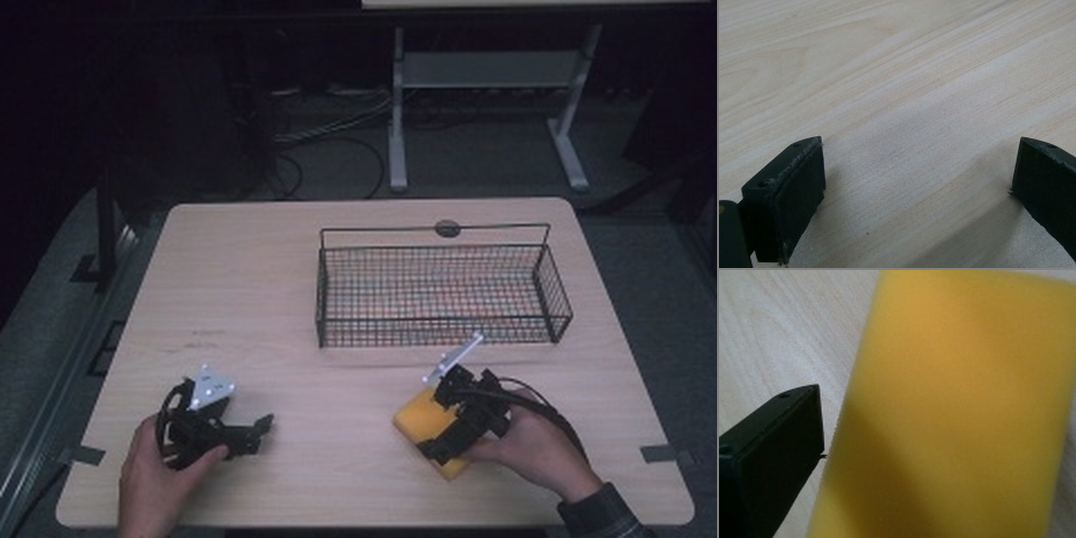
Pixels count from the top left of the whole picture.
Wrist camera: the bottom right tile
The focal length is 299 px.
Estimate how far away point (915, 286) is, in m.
0.10
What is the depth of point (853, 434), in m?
0.10
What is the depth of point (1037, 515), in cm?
8.8
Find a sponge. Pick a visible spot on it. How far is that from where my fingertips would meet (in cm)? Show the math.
Where the fingertips would meet: at (953, 390), depth ≈ 11.2 cm
Sponge: at (963, 407), depth ≈ 9.4 cm
Forward = object depth − fingertip depth = 9.4 − 11.2 = -1.8 cm
Right of the fingertips ≈ 0.1 cm
Down from the fingertips ≈ 0.4 cm
Straight-line distance = √(forward² + right² + down²) = √((-1.8)² + 0.1² + 0.4²) = 1.8 cm
